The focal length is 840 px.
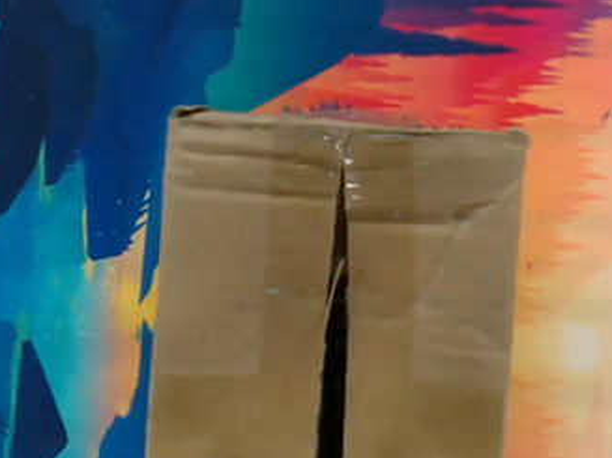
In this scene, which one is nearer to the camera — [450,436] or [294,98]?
[450,436]

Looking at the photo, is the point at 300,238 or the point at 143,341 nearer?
the point at 300,238

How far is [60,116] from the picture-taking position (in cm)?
41.3

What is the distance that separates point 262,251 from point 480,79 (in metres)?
0.203

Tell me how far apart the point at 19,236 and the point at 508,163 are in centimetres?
26.8

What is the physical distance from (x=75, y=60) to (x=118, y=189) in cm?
6.5

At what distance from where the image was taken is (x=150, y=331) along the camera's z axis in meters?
0.406

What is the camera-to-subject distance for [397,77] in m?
0.397

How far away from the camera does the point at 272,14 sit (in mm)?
403

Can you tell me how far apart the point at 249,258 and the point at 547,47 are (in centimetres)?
22.5

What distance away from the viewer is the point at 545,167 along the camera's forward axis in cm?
39.0

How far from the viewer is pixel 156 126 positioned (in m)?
0.408

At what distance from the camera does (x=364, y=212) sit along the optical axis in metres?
0.229

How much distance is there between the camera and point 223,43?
406 mm

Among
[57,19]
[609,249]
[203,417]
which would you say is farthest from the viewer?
[57,19]

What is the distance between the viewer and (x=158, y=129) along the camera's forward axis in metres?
0.408

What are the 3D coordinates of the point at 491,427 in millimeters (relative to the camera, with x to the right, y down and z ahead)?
(51, 55, 232)

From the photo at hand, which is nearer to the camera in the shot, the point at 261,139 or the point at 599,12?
the point at 261,139

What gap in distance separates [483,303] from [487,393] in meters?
0.025

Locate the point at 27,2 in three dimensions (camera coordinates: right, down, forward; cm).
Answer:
(-13.4, -10.8, 41.6)

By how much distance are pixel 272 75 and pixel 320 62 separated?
0.078ft

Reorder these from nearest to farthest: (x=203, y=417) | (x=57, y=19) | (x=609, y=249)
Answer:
(x=203, y=417) → (x=609, y=249) → (x=57, y=19)

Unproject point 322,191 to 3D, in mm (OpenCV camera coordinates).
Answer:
(5, -10, 229)
